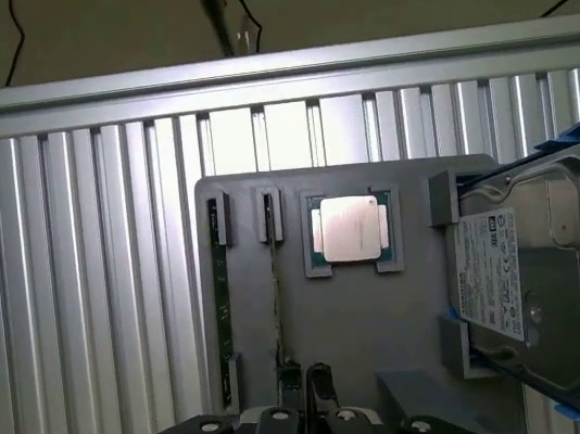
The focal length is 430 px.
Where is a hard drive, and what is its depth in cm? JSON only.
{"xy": [553, 283], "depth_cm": 16.7}
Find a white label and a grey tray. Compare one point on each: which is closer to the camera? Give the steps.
White label: at (489, 275), depth ≈ 22.1 cm
Grey tray: at (356, 335), depth ≈ 29.2 cm
Compare the depths: 22.1 < 29.2
Closer to the camera: white label
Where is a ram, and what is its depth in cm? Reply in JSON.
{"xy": [222, 305], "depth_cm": 28.2}
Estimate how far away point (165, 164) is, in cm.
30.7
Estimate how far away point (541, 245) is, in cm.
17.2
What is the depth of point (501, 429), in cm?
28.7
